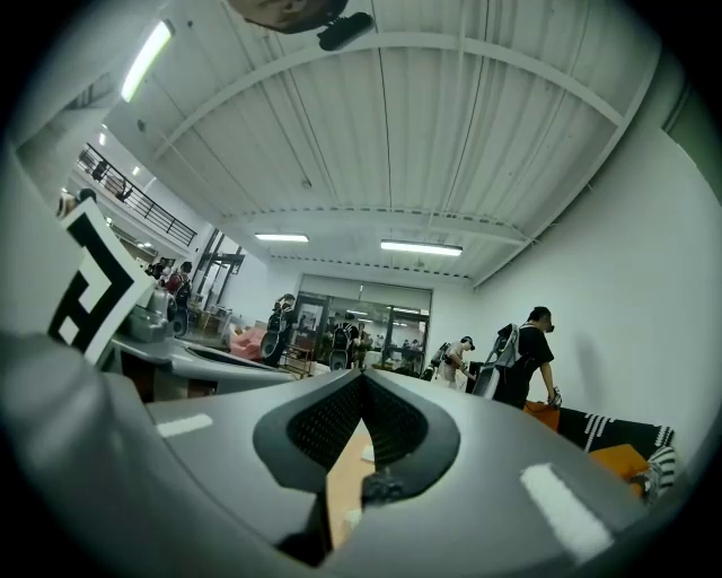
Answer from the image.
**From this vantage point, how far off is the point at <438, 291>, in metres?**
3.595

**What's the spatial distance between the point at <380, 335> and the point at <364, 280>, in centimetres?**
134.3

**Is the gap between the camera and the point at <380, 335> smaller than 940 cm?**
Yep

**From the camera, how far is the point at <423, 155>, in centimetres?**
131.8

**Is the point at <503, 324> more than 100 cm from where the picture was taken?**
Yep

